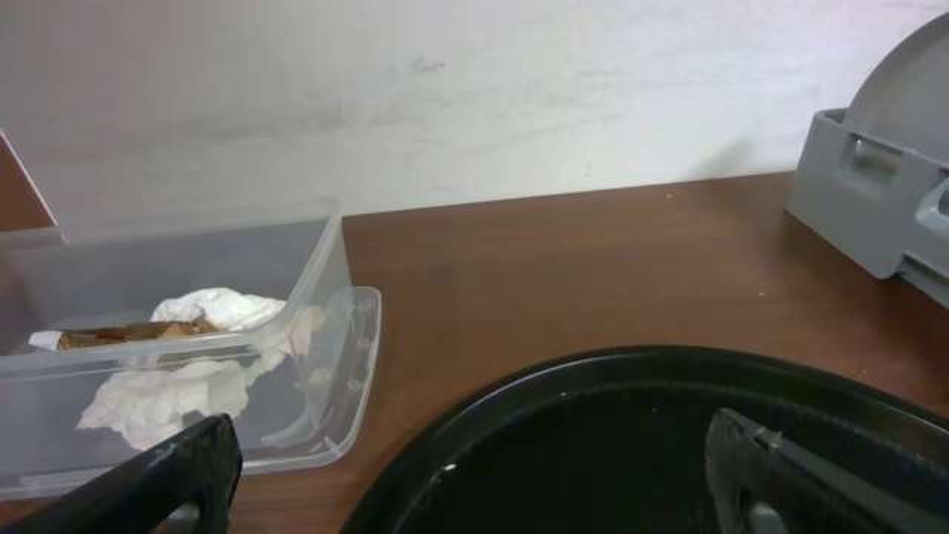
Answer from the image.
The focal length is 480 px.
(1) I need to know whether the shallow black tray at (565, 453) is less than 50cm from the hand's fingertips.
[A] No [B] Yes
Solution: [B]
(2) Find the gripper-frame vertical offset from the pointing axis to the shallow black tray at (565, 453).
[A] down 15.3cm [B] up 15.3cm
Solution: [A]
